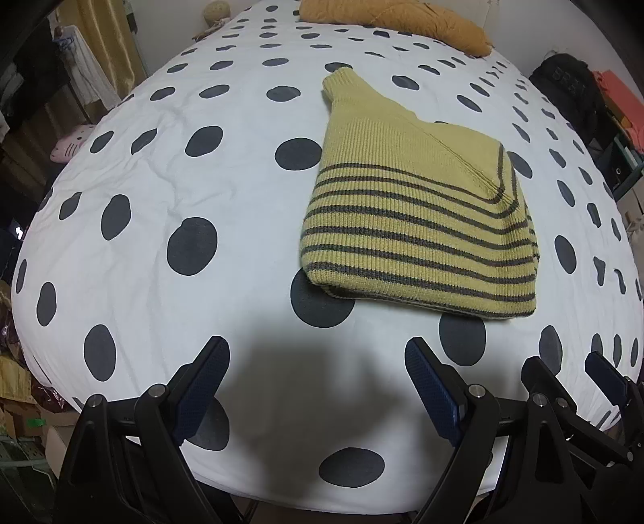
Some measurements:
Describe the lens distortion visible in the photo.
The view is a wide-angle one that makes the edges of the bed look curved.
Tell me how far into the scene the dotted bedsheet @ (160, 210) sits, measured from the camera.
roughly 24.8 cm
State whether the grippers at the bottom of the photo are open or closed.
Both grippers are open, with their jaws spread apart.
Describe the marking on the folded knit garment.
Dark horizontal stripes
